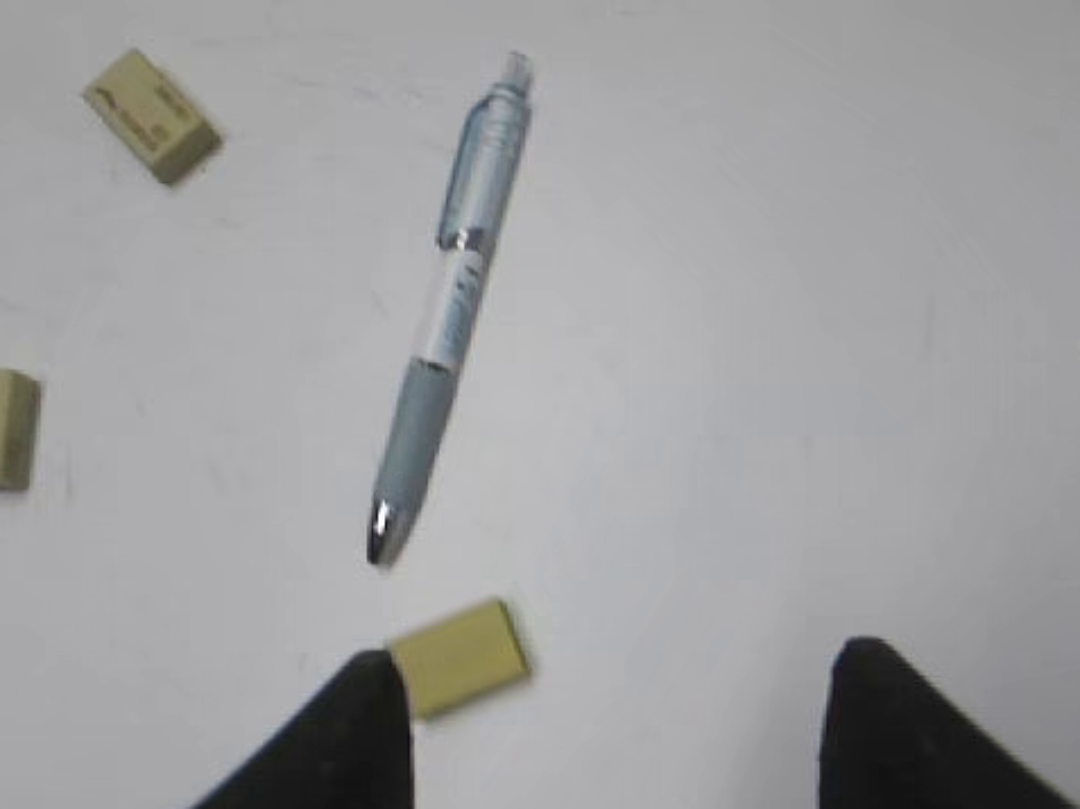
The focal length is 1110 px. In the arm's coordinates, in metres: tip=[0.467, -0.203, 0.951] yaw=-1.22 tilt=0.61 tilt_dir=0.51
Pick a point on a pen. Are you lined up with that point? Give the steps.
Pen: at (492, 141)
Spot straight below the gripper: (674, 714)
Error right in the image ≈ -0.047 m
Error up in the image ≈ 0.150 m
Image right, in the arm's axes = (cos(yaw), sin(yaw)) = (cos(-1.22), sin(-1.22)) = (0.344, -0.939)
Image up, in the arm's axes = (-sin(yaw), cos(yaw)) = (0.939, 0.344)
Move = error right * image right + error up * image up = -0.047 * (0.344, -0.939) + 0.150 * (0.939, 0.344) = (0.125, 0.096) m
Goal = tip + move = (0.467, -0.203) + (0.125, 0.096) = (0.592, -0.107) m
Length of the move = sqrt(0.125^2 + 0.096^2) = 0.158 m
Lined up (within 0.02 m)? 0.158 >= 0.02, so no
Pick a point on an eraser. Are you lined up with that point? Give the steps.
Eraser: at (451, 662)
Spot straight below the gripper: (674, 714)
Error right in the image ≈ -0.053 m
Error up in the image ≈ 0.013 m
Image right, in the arm's axes = (cos(yaw), sin(yaw)) = (cos(-1.22), sin(-1.22)) = (0.344, -0.939)
Image up, in the arm's axes = (-sin(yaw), cos(yaw)) = (0.939, 0.344)
Move = error right * image right + error up * image up = -0.053 * (0.344, -0.939) + 0.013 * (0.939, 0.344) = (-0.006, 0.054) m
Goal = tip + move = (0.467, -0.203) + (-0.006, 0.054) = (0.461, -0.149) m
Length of the move = sqrt((-0.006)^2 + 0.054^2) = 0.054 m
Lined up (within 0.02 m)? 0.054 >= 0.02, so no
